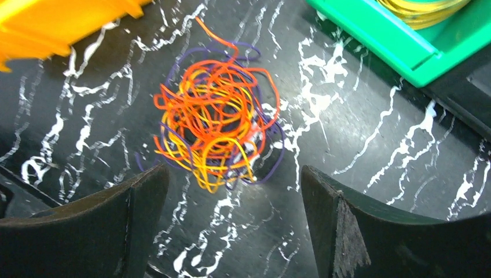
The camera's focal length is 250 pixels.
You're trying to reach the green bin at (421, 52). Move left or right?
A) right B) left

A) right

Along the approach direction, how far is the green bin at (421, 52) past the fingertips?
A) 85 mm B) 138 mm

A) 85 mm

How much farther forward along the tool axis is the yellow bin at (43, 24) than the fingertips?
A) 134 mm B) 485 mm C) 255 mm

A) 134 mm

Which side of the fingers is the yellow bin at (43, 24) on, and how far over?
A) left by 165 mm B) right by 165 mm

A) left by 165 mm

